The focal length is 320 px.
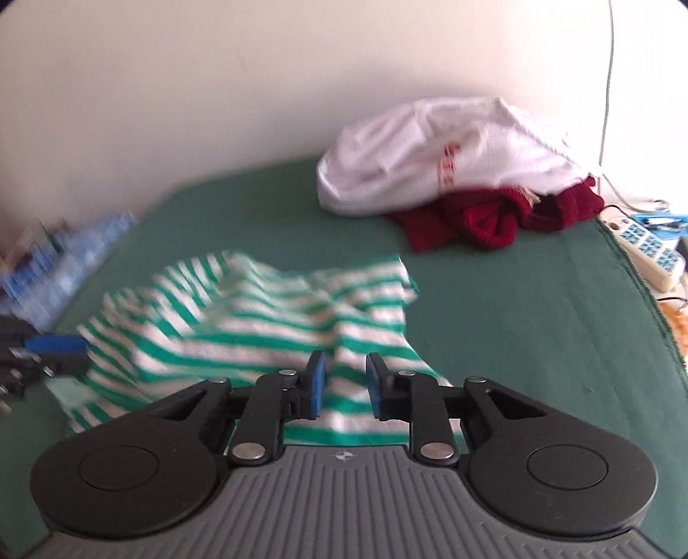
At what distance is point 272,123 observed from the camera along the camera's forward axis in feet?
1.758

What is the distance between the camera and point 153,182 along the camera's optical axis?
646 millimetres

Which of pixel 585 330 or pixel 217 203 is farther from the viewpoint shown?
pixel 217 203

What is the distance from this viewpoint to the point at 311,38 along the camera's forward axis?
420mm

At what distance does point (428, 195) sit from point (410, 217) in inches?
1.20

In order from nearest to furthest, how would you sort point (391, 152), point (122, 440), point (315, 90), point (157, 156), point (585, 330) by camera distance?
point (122, 440) < point (585, 330) < point (391, 152) < point (315, 90) < point (157, 156)

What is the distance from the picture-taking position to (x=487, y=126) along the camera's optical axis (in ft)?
0.925

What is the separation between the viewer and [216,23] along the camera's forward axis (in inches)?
15.69

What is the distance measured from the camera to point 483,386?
0.265 feet

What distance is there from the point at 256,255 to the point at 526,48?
54.4cm

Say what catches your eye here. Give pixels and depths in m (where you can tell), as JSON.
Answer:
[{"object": "green-covered worktop", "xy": [516, 310], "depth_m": 0.220}, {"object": "power strip", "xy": [645, 250]}, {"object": "white garment", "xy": [430, 159], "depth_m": 0.311}, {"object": "dark red knit", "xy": [486, 219], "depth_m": 0.275}]

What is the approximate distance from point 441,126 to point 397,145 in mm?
56

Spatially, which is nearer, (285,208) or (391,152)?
(391,152)

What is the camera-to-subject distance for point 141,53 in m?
0.426

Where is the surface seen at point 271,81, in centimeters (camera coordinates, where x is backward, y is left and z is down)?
(-48.0, 13.4, -36.1)

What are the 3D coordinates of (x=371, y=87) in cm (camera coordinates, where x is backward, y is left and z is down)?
(-47.2, -4.2, -33.4)

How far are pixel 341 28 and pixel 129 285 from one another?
0.513 m

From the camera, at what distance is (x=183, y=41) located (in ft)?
1.375
